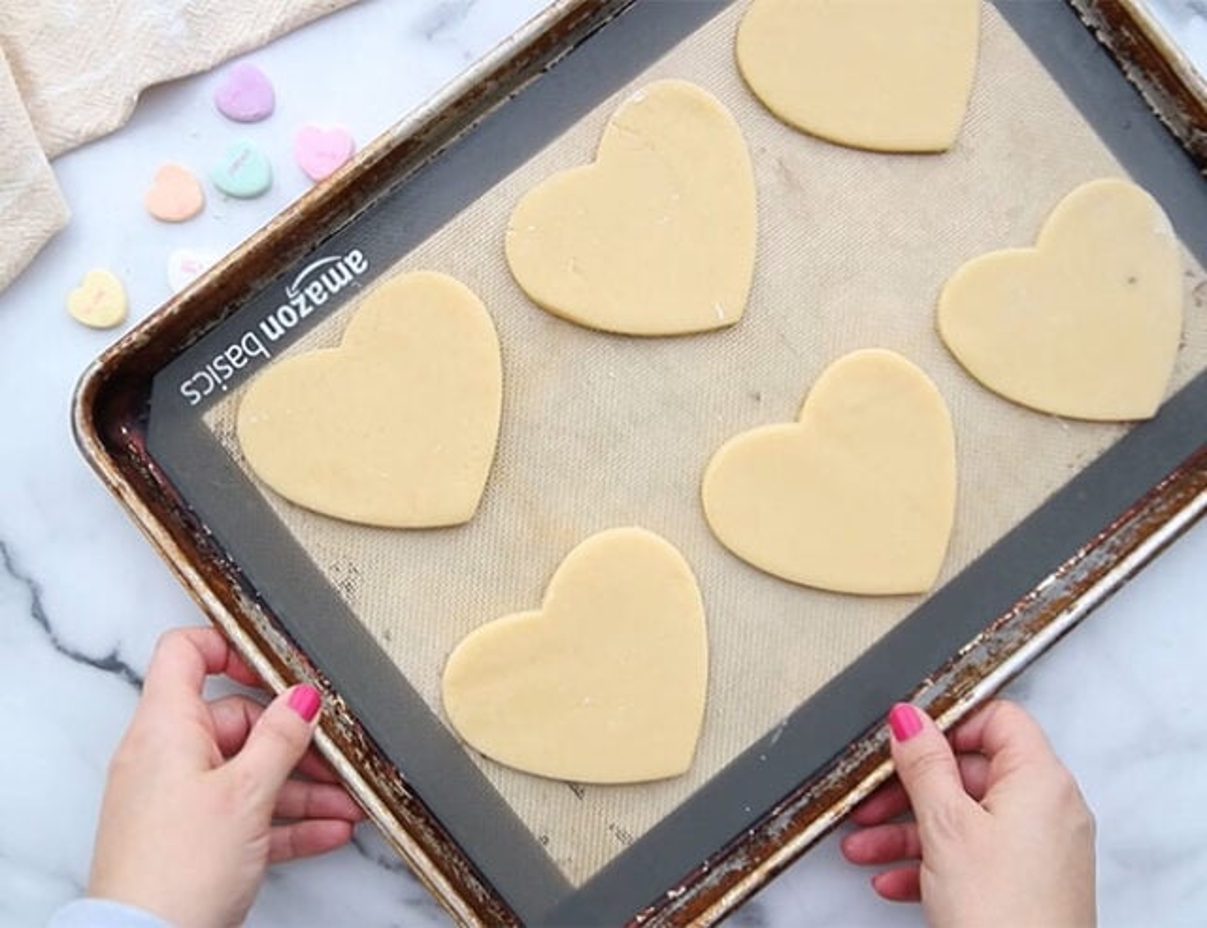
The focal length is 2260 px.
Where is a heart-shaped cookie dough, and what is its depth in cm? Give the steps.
Position in the image: (591, 668)
Opposite edges: (478, 749), (698, 591)
Apparent size = √((698 − 478)² + (749 − 591)²) = 271 px
Physical size ≈ 10.5 cm
Distance from the camera = focal length × physical size ÷ apparent size = 2260 × 10.5 ÷ 271 = 87.6 cm
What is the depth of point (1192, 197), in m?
0.90
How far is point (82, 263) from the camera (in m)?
0.92
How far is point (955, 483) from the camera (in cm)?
88.5
